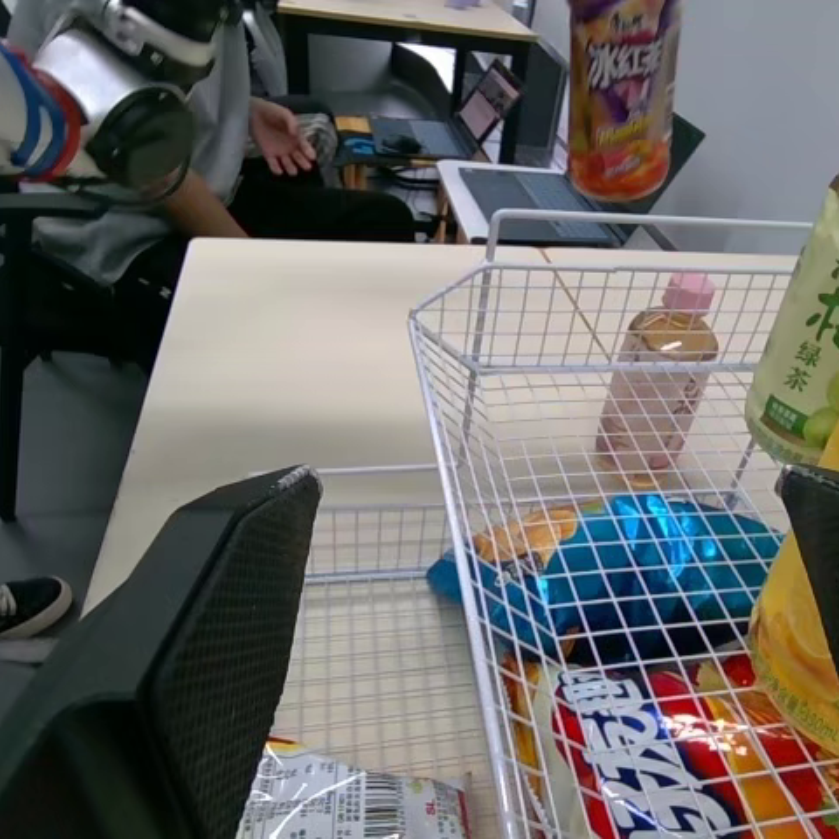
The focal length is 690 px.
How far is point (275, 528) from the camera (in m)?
0.083
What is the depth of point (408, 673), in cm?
38.7
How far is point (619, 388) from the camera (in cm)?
45.6
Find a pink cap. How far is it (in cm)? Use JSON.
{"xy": [687, 292], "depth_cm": 44.7}
